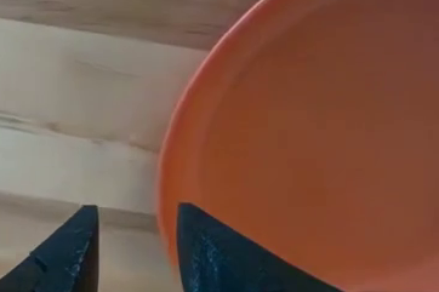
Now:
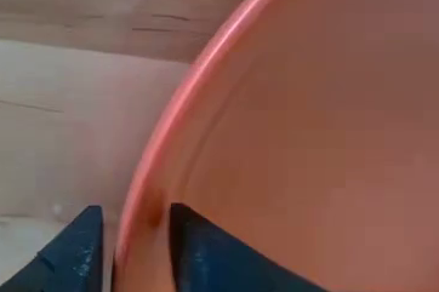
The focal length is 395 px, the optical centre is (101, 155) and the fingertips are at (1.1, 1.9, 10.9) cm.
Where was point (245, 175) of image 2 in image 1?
[256, 127]
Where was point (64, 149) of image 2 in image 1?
[140, 100]
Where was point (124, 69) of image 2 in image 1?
[179, 55]
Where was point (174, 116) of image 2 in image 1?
[185, 93]
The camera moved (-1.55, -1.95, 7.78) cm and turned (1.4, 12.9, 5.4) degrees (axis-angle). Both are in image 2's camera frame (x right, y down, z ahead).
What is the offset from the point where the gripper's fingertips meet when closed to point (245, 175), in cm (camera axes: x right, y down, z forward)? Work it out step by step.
Same point in image 1: (256, 127)
Lens distortion: small
With the camera's turn undone = (256, 127) rotated by (-1.4, -12.9, -5.4) degrees = (158, 128)
Parallax in x = 158 - 245 = -87 px
Pixels from centre = 158 - 101 = 57 px
Depth = (focal length * move right - pixels from centre * move ahead) / parallax = (395 * (-1.55) - 57 * 7.78) / (-87) = (-612.25 - 443.46) / (-87) = -1055.71 / (-87) = 12.1 cm
Right of the camera = (x - centre x) * depth / focal length = (245 - 101) * 12.1 / 395 = 4.4 cm
Down from the camera = (y - centre y) * depth / focal length = (175 - 155) * 12.1 / 395 = 0.6 cm
Offset = (right, down, depth) - fingertips = (4.4, 0.6, 12.1) - (1.1, 1.9, 10.9) = (3.3, -1.3, 1.2) cm
Is that point where the fingertips would close? no
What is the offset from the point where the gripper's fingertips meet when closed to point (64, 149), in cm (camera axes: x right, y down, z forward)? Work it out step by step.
Same point in image 1: (140, 100)
Lens distortion: small
With the camera's turn undone = (140, 100) rotated by (-1.4, -12.9, -5.4) degrees = (46, 110)
Parallax in y = 110 - 149 = -39 px
Pixels from centre = 110 - 155 = -45 px
Depth = (focal length * move down - pixels from centre * move ahead) / parallax = (395 * (-1.95) - (-45) * 7.78) / (-39) = (-770.25 - (-350.1)) / (-39) = -420.15 / (-39) = 10.8 cm
Right of the camera = (x - centre x) * depth / focal length = (64 - 101) * 10.8 / 395 = -1.0 cm
Down from the camera = (y - centre y) * depth / focal length = (149 - 155) * 10.8 / 395 = -0.2 cm
Offset = (right, down, depth) - fingertips = (-1.0, -0.2, 10.8) - (1.1, 1.9, 10.9) = (-2.1, -2.1, -0.1) cm
Is that point where the fingertips would close? no
